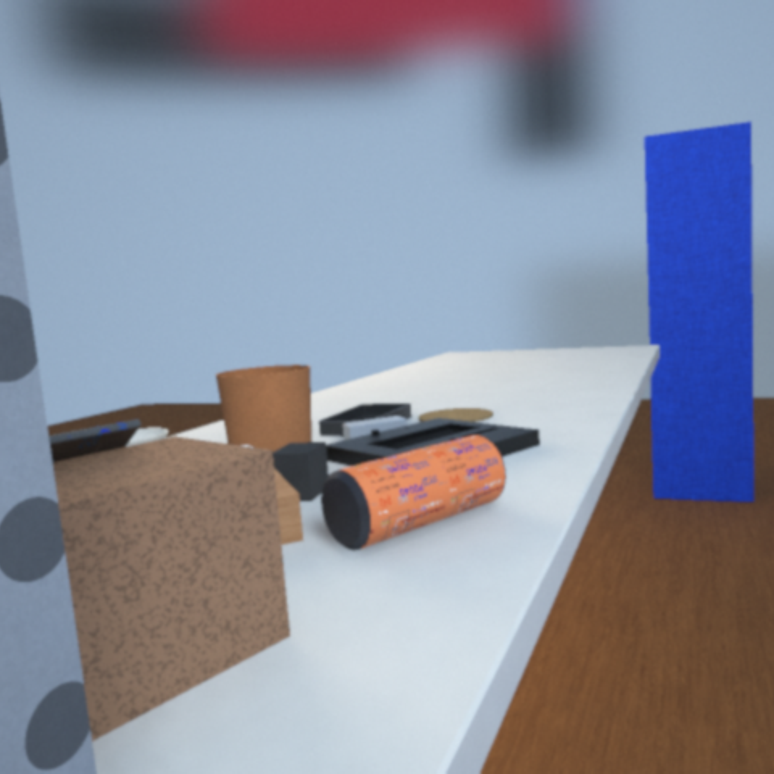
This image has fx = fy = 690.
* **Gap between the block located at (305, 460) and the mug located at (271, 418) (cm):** 4.2
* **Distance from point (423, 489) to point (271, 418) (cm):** 23.7
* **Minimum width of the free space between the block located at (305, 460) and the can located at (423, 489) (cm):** 9.0
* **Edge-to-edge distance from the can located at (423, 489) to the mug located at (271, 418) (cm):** 18.1
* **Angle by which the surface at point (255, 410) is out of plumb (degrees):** 4
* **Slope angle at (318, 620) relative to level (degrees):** 0
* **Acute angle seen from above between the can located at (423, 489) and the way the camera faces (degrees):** 53
